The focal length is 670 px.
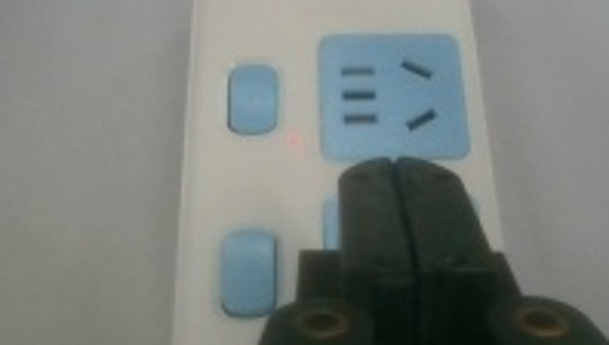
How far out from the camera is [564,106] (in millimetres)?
191

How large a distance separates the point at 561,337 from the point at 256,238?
0.09m

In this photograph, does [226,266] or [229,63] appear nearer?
[226,266]

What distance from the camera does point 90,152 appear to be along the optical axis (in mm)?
186

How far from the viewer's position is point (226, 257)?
14.3 cm

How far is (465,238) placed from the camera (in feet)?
0.28

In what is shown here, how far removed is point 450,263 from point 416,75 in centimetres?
8.9

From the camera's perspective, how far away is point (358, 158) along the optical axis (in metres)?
0.15

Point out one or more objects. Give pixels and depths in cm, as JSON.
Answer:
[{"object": "small red light", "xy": [293, 140], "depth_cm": 15.6}]

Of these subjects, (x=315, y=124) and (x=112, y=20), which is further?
(x=112, y=20)

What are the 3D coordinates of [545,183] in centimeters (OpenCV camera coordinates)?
(6.7, 0.3, 18.2)

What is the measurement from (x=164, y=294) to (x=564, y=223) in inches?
4.21

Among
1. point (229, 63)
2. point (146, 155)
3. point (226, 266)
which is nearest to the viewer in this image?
point (226, 266)

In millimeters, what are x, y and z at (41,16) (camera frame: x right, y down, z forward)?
(-79, -47, 204)

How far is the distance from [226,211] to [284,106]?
0.03 metres

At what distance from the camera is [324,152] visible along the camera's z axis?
0.15m

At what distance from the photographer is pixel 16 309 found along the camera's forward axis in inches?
6.71

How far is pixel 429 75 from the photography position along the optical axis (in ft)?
0.53
